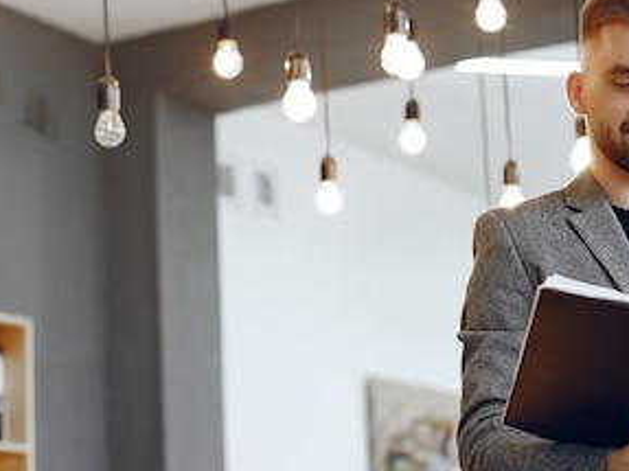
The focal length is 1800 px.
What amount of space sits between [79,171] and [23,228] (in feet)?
1.24

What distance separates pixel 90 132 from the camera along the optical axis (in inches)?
244

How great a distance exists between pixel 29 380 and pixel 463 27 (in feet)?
5.70

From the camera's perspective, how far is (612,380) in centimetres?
176

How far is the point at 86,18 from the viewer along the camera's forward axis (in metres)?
6.03

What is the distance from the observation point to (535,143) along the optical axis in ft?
26.6

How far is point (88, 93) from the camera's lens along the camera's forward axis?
6175 mm

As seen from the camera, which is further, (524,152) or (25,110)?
(524,152)

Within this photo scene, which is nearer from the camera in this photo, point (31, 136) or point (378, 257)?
point (31, 136)

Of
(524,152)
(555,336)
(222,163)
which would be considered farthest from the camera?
(524,152)

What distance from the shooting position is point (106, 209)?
6.19 m

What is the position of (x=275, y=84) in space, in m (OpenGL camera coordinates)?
(-0.13, 0.51, -6.10)

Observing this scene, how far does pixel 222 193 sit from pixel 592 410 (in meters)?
5.17

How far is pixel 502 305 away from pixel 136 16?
14.1 feet

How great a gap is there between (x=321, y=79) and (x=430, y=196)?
2.56 metres

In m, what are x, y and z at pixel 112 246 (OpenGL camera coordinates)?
(-0.68, -0.04, -6.15)

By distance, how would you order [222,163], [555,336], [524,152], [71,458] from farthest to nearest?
[524,152] → [222,163] → [71,458] → [555,336]

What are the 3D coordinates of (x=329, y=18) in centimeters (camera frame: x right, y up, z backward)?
(5, 71, -594)

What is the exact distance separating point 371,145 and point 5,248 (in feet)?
8.59

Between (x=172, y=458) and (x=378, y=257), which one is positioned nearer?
(x=172, y=458)

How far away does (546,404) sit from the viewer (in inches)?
71.5

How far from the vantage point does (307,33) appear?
5979 mm

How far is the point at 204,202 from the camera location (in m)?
6.28
